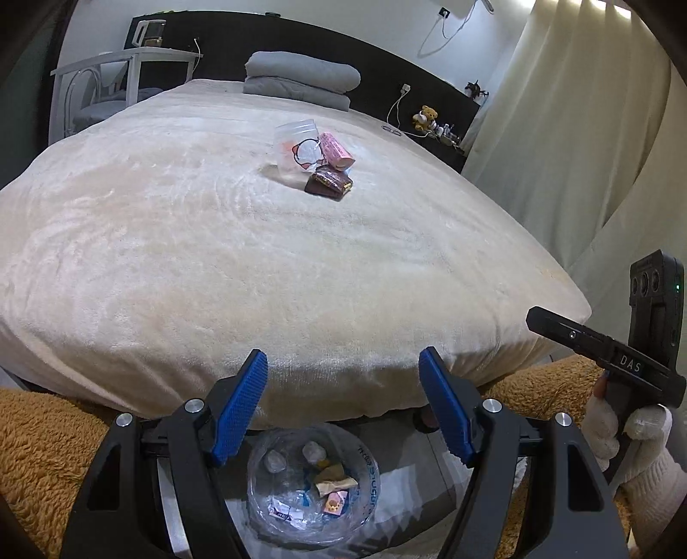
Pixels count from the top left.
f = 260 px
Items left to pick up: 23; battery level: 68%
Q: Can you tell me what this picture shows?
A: A gripper with blue-padded fingers faces a cream-covered bed with a few small items on it, while a gloved hand holds another black device at the right and a clear bin with some litter sits on the floor.
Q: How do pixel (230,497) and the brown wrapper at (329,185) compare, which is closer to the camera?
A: The brown wrapper at (329,185)
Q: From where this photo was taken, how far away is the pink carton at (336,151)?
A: ~34.7 cm
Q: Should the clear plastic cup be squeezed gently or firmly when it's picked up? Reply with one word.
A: Gently
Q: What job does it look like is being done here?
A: Clearing trash off the bed
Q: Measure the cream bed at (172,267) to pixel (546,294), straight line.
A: ~64.9 cm
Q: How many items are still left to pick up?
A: 23 items
